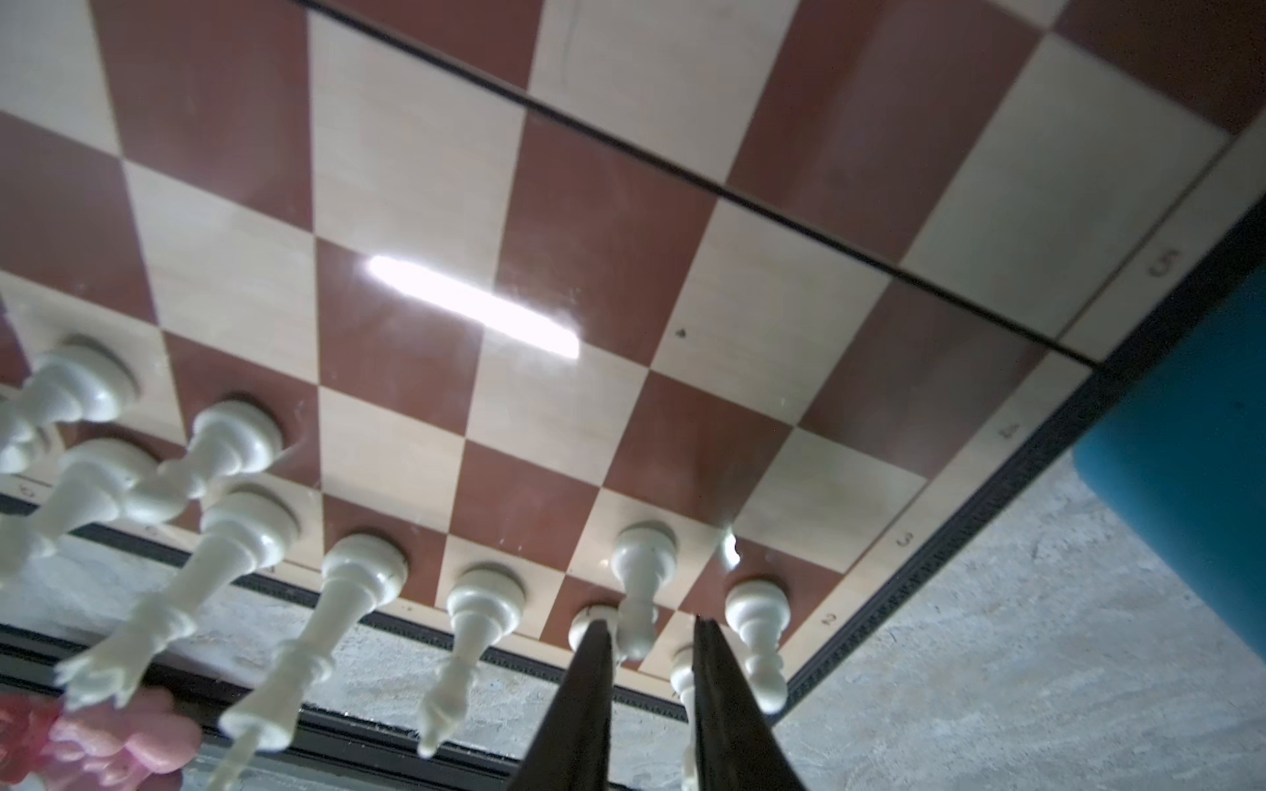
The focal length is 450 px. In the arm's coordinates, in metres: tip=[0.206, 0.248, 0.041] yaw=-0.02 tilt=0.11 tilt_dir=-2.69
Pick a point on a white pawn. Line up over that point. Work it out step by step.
White pawn: at (641, 568)
Where the gripper would land: (645, 644)
Gap right in the image ≈ -0.001 m
Gap up in the image ≈ 0.007 m
Image right, in the arm's axes = (cos(yaw), sin(yaw)) = (cos(-0.02), sin(-0.02)) = (1.000, -0.020)
Image up, in the arm's axes = (-sin(yaw), cos(yaw)) = (0.020, 1.000)
Move = gap right × image right + gap up × image up = -0.001 × (1.000, -0.020) + 0.007 × (0.020, 1.000) = (-0.001, 0.007) m
Target = tip + move = (0.206, 0.248) + (-0.001, 0.007) = (0.205, 0.255) m
Length of the move = √((-0.001)² + 0.007²) = 0.007 m
Lined up to begin with (within 0.02 m)? 0.007 < 0.02, so yes
